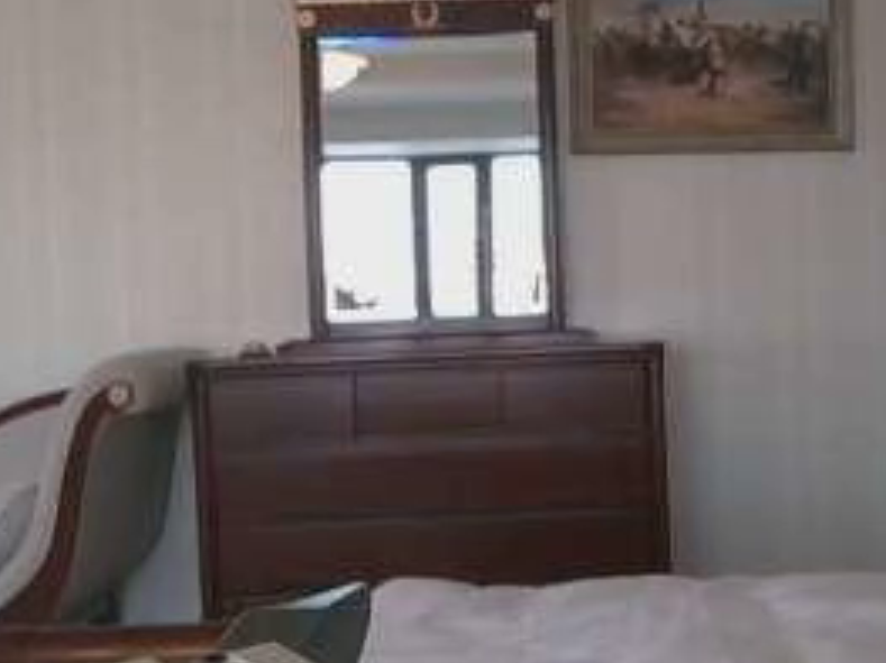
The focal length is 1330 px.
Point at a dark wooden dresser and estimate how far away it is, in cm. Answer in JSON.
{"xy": [355, 459], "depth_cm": 326.9}
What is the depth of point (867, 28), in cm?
380.3
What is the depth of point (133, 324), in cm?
368.9
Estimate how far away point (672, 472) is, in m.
3.786
